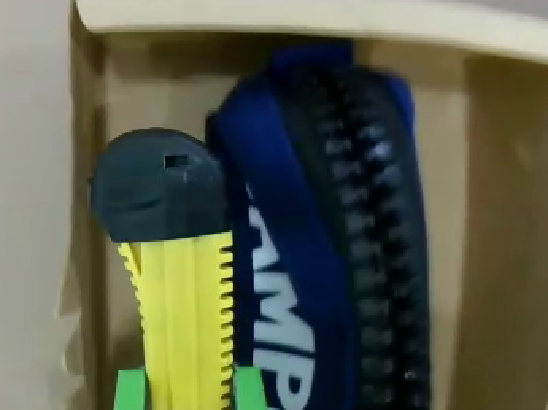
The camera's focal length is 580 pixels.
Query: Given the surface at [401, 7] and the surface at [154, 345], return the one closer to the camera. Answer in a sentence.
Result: Between the surface at [154, 345] and the surface at [401, 7], the nearer to the camera turns out to be the surface at [154, 345].
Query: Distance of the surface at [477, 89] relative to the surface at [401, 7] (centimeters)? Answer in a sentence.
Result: The distance separating the surface at [401, 7] and the surface at [477, 89] is roughly 10.9 cm.
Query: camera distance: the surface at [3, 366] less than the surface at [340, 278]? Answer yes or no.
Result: no
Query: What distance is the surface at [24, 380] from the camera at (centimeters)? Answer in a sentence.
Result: The estimated depth of the surface at [24, 380] from the camera is 25.0 cm.
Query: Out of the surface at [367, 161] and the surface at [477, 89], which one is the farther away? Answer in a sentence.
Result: Ranking the surface at [367, 161] and the surface at [477, 89] by depth, the farther comes out as the surface at [477, 89].
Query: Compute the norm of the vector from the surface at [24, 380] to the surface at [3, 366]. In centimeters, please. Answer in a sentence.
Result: A straight line from the surface at [24, 380] to the surface at [3, 366] would be 1.2 cm long.
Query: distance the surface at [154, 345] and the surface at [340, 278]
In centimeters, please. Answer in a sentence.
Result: A string stretched from the surface at [154, 345] to the surface at [340, 278] would measure 5.6 cm.
